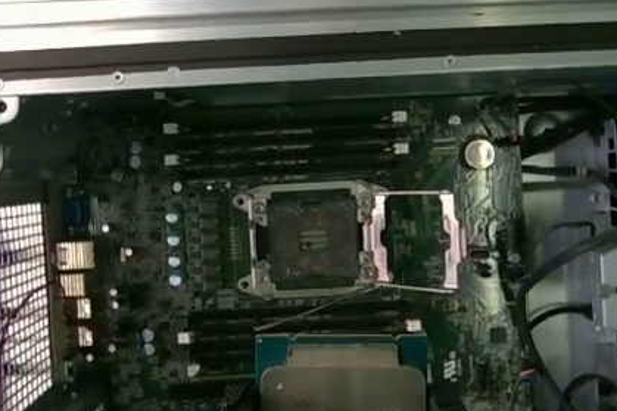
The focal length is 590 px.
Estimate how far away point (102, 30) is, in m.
0.410
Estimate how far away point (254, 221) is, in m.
0.387
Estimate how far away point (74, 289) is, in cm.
36.0
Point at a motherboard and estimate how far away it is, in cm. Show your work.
Location: (242, 223)
Edges: (90, 281), (507, 265)
Apparent size = sqrt((507 - 90)**2 + (281 - 265)**2) = 417 px
Real size ~ 27.6 cm
Distance from the camera = focal length * real size / apparent size = 590 * 27.6 / 417 = 39.1 cm
